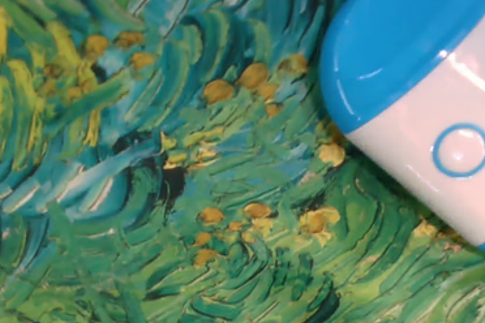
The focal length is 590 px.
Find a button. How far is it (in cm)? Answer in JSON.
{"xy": [462, 145], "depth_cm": 28.9}
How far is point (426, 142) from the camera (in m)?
0.290
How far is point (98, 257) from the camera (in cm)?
32.4
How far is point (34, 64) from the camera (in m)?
0.308
